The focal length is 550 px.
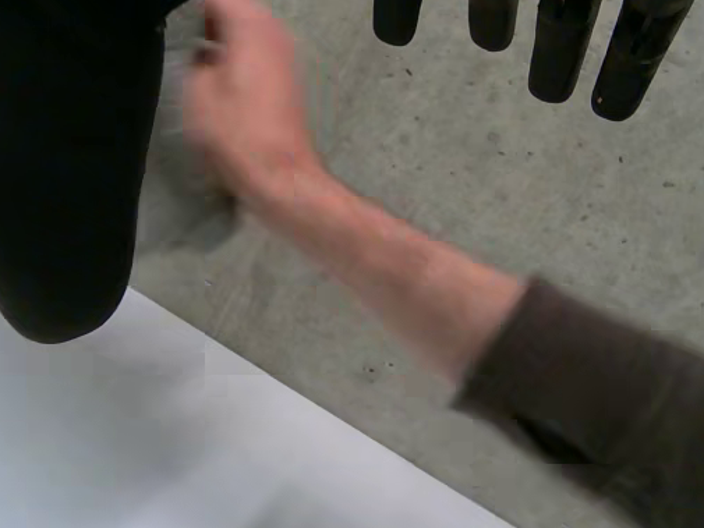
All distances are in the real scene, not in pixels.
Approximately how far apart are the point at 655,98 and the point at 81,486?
64.8 centimetres

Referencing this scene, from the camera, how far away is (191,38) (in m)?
0.257

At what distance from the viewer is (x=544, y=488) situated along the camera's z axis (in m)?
0.653

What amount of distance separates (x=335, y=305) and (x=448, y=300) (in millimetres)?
460

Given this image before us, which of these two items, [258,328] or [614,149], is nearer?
[614,149]

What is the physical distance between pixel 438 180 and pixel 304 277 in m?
0.207

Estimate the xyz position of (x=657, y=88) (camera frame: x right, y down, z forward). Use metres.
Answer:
(0.328, -0.189, 0.569)

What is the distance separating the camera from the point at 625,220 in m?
0.594

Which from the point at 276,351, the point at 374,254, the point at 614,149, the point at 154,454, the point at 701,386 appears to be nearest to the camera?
the point at 701,386

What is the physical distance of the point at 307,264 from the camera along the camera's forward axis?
2.297 ft

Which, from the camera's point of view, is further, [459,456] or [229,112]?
[459,456]

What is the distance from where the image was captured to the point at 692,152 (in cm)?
56.6

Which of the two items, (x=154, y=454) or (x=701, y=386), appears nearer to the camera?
(x=701, y=386)

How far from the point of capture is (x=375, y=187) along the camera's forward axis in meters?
0.672

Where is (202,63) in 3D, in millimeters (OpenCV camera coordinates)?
(-69, -94, 258)

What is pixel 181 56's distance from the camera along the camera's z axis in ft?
0.835

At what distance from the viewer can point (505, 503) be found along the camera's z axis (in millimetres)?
667

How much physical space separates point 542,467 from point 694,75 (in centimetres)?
47.2

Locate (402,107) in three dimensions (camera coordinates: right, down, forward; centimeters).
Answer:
(6.0, -18.6, 65.2)

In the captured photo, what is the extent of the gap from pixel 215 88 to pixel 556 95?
0.151 meters

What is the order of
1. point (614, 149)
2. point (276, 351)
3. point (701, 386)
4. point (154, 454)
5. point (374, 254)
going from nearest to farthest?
point (701, 386)
point (374, 254)
point (154, 454)
point (614, 149)
point (276, 351)

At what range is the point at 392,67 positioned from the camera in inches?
25.55

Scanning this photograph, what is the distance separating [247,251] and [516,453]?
419 mm
